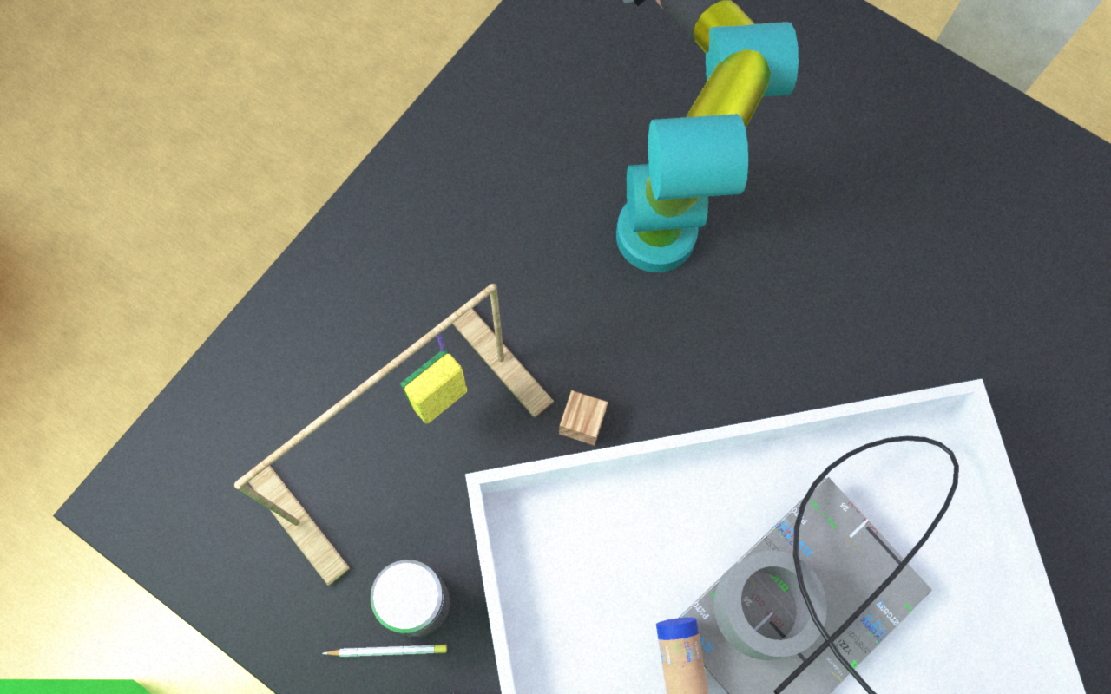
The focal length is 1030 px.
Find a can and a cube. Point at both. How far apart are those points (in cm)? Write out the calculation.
Can: pixel (410, 599), depth ≈ 106.1 cm
Cube: pixel (582, 417), depth ≈ 119.1 cm
Offset in the image plane ≈ 25.4 cm
Depth offset = 119.1 - 106.1 = 13.0 cm
Straight-line distance = √(offset in the image plane² + depth offset²) = √(25.4² + 13.0²) = 28.5 cm
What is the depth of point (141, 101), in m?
2.141
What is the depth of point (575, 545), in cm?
118.7
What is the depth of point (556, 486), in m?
1.207
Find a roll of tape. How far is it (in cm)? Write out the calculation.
Position in the image: (737, 622)
Opposite edges: (744, 559), (779, 658)
Size in pixels = √((779 - 744)² + (658 - 559)²) = 105 px
Real size ≈ 10.5 cm
Depth = focal length × real size / size in pixels = 1030 × 10.5 / 105 = 103.0 cm
